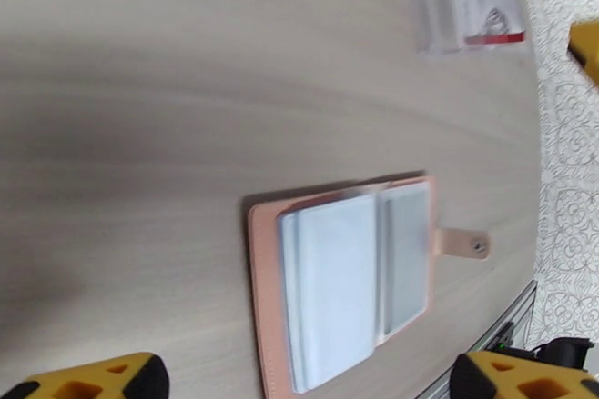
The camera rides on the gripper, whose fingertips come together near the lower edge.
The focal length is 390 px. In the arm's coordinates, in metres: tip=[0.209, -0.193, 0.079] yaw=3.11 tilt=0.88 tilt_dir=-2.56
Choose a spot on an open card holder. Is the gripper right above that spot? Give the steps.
Open card holder: pixel (349, 285)
Where the gripper would land: (172, 319)
Offset right in the picture ≈ 0.092 m
Offset up in the picture ≈ 0.002 m
Picture right, in the arm's axes = (cos(yaw), sin(yaw)) = (cos(3.11), sin(3.11)) = (-1.000, 0.032)
Picture up, in the arm's axes = (-sin(yaw), cos(yaw)) = (-0.032, -1.000)
Move = offset right × picture right + offset up × picture up = 0.092 × (-1.000, 0.032) + 0.002 × (-0.032, -1.000) = (-0.092, 0.001) m
New position = tip + move = (0.209, -0.193) + (-0.092, 0.001) = (0.117, -0.192) m
Length of the move = √((-0.092)² + 0.001²) = 0.092 m
Lined up (within 0.02 m)? 0.092 ≥ 0.02, so no
